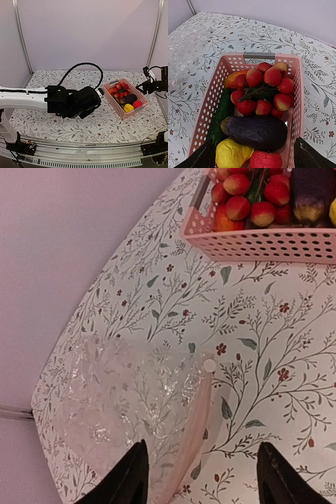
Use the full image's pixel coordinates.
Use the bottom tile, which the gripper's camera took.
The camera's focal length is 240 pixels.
The lateral shift required before the jaws line up with the bag at pixel 128,407 is 13 centimeters left.
Along where the gripper points, the separation between its tips and the bag at pixel 128,407 is 24 centimeters.
